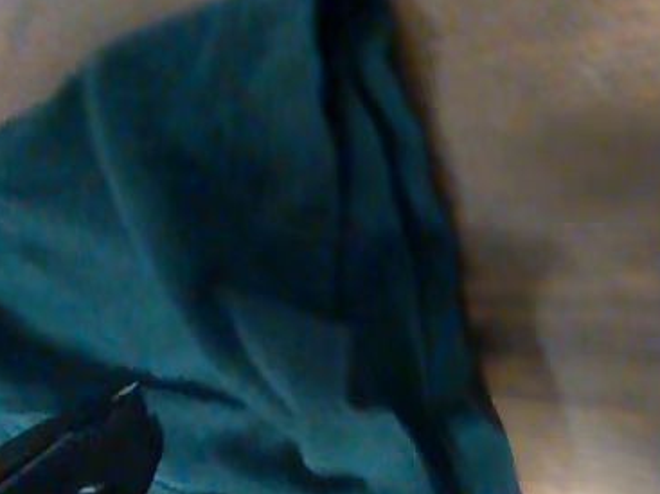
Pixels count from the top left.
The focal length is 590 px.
Query: Report the cloth at <178, 238>'s offset above or below the gripper's aim line in the gripper's own frame. [millimeters] Answer in JSON. Use signs: + is down.
Result: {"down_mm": -5}
Query: Along the approach axis only, how far from the fingertips to the cloth at <178, 238> (millimeters)? Answer in JSON.
Result: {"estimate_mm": 50}
Query: sideways move needed to align with the cloth at <178, 238> (millimeters)? Answer in JSON. Use signs: + is right.
Result: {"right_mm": -56}
